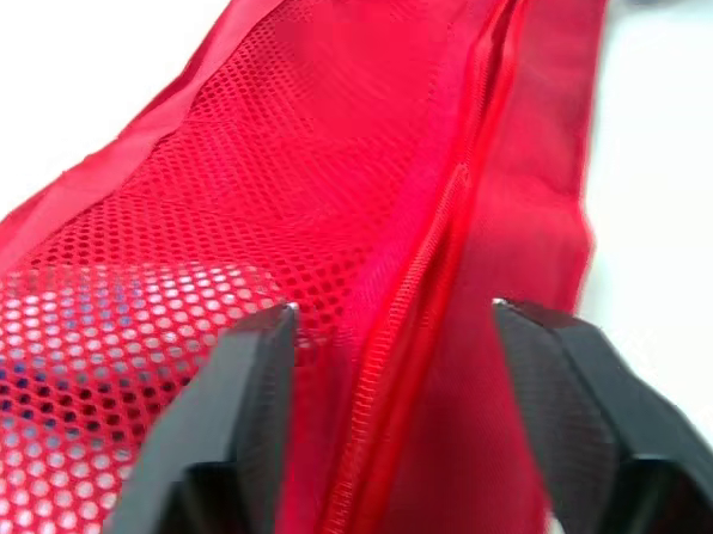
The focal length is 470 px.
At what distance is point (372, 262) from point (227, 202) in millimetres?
54

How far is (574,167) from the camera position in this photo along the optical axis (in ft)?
0.558

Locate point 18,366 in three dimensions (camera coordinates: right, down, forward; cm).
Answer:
(-7.8, 2.3, 10.7)

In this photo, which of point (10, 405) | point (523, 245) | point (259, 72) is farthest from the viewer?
point (259, 72)

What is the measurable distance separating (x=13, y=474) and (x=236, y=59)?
16.9cm

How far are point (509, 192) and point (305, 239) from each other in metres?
0.066

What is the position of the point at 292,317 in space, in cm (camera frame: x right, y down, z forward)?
(-1.3, 1.0, 9.7)

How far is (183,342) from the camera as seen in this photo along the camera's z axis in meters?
0.112

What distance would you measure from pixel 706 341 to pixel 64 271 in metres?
0.173

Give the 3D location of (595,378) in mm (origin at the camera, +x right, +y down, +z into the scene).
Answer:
(34, 16, 67)

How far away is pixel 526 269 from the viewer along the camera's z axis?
14.0 centimetres

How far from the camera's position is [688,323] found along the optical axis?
12.7cm

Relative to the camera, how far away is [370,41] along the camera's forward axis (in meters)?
0.214

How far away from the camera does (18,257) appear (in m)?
0.140

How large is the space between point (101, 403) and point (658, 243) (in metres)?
0.156

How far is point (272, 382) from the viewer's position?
0.245ft

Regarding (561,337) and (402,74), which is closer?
(561,337)

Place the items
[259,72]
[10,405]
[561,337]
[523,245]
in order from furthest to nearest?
[259,72] → [523,245] → [10,405] → [561,337]

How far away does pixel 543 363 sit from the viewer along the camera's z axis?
7.8cm

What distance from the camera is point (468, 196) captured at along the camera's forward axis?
0.465 ft

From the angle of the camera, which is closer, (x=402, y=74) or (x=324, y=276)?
(x=324, y=276)

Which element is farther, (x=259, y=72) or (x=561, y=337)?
(x=259, y=72)

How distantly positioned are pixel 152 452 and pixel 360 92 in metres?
0.164
